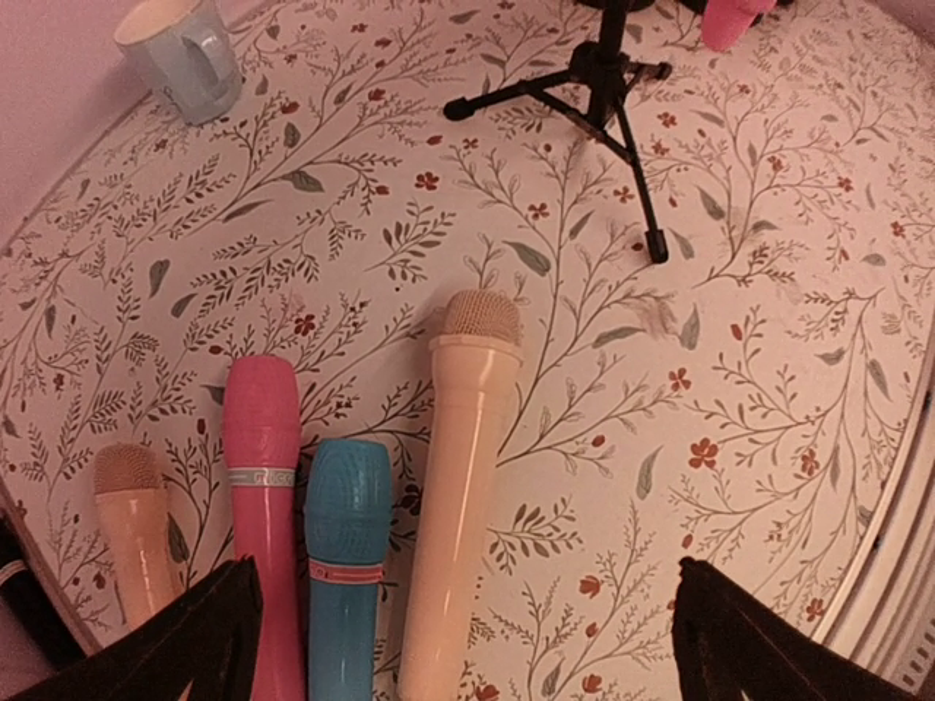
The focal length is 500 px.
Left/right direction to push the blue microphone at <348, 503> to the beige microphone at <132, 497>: left.
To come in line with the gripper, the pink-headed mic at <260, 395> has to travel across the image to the right.
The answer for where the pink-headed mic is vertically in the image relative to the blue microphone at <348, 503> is up.
